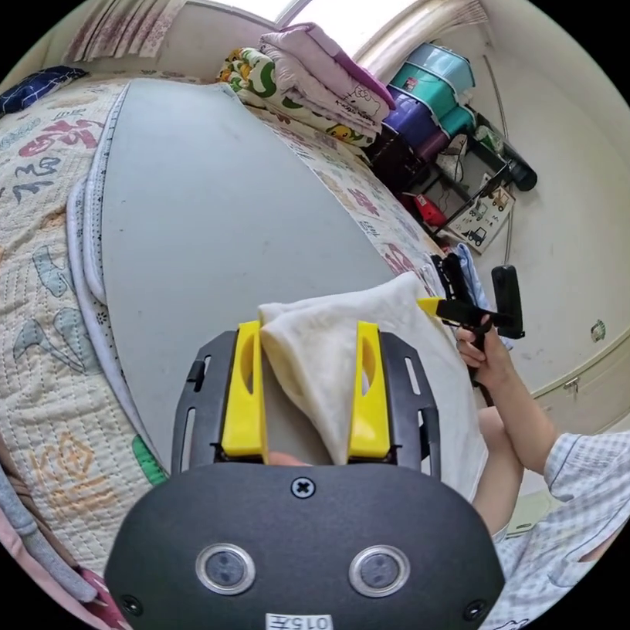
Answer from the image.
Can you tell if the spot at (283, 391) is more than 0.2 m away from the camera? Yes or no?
No.
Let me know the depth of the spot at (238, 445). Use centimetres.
Approx. 6.0 cm.
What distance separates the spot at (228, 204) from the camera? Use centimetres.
Approx. 25.0 cm.
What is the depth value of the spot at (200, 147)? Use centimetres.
Approx. 28.8 cm.
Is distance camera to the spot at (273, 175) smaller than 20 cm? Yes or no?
No.
